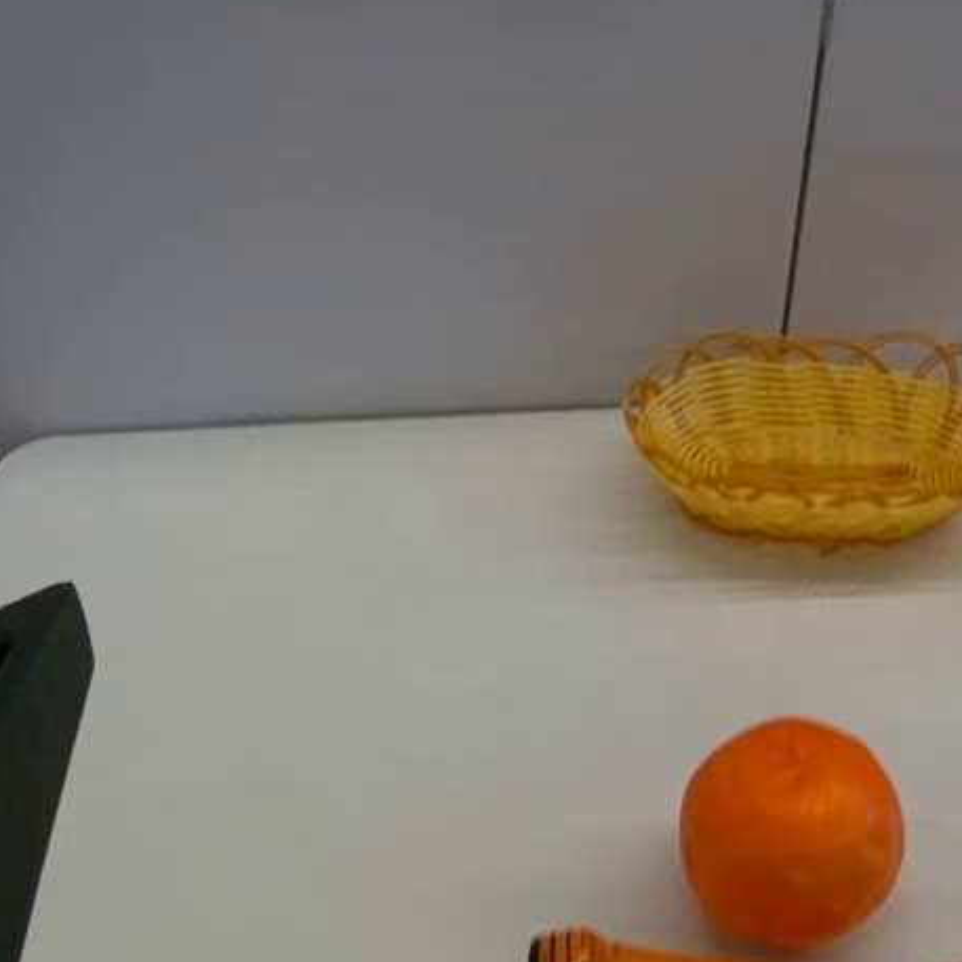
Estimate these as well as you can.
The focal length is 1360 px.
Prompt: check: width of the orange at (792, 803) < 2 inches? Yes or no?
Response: no

